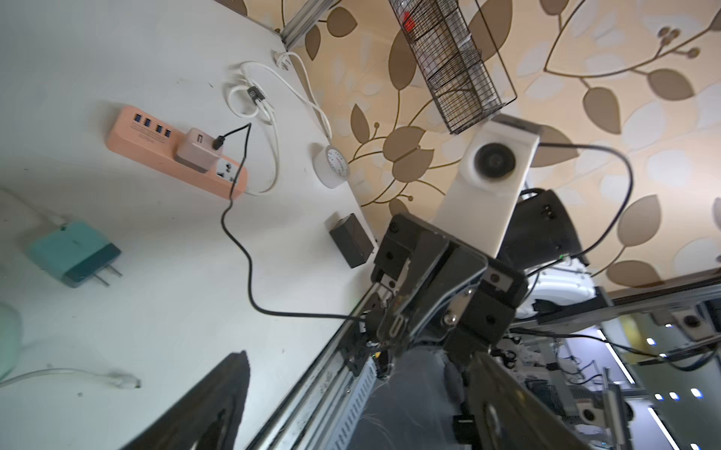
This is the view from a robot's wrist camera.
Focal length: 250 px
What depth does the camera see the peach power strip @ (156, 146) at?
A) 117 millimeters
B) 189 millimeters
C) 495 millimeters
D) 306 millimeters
D
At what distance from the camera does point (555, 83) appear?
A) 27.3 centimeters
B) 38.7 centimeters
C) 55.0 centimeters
C
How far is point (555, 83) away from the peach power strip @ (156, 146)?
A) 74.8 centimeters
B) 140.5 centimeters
A
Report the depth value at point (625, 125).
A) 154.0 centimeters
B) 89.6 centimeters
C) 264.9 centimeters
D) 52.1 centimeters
D
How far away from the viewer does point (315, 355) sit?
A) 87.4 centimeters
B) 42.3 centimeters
B
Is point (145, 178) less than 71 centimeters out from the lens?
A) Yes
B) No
A
